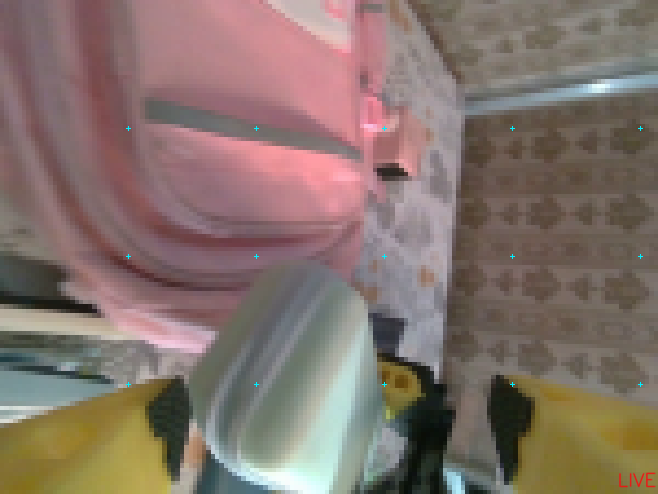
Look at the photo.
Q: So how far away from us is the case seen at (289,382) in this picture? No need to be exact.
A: 13 centimeters.
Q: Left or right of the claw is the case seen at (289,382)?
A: Left.
